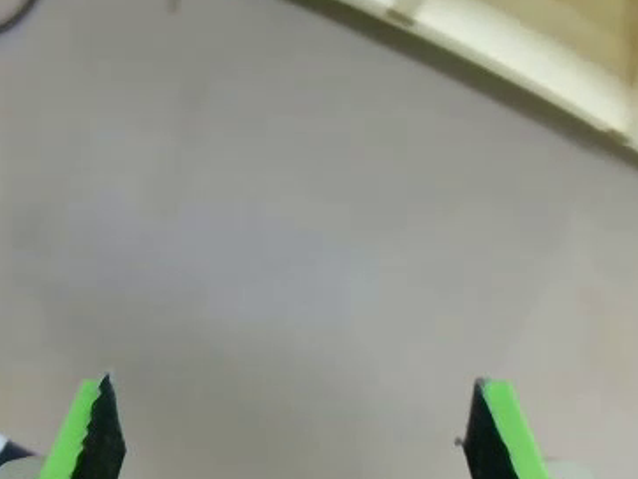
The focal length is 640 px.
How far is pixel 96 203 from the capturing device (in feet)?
1.461

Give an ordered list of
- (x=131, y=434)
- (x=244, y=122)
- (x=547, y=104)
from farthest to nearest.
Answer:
(x=547, y=104), (x=244, y=122), (x=131, y=434)

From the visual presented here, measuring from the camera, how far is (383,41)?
1.622 ft

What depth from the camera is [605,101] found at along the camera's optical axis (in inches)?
17.56

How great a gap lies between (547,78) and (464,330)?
200mm

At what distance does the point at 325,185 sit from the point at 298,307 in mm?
92

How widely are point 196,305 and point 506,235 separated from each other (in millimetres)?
247

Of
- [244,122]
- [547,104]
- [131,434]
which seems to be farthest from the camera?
[547,104]

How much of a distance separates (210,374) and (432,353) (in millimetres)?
167

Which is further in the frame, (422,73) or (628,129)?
(422,73)

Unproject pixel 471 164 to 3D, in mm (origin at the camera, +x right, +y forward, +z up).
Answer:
(122, 497, 59)

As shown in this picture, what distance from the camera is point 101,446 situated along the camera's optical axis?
12.0 cm

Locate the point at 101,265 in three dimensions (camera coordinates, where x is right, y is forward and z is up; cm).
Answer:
(-15.6, 44.2, -1.9)

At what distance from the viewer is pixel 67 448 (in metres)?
0.108

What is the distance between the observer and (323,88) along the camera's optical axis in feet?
1.582

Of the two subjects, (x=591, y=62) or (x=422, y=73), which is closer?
(x=591, y=62)

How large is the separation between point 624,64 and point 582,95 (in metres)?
0.055

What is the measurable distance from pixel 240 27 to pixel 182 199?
0.144m

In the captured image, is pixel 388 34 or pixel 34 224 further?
pixel 388 34

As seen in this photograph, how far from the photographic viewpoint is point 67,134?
446 millimetres

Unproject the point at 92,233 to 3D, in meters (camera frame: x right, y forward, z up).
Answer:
(-0.164, 0.443, 0.004)

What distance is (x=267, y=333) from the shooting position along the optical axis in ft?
1.503

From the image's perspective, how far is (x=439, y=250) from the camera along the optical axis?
0.486m
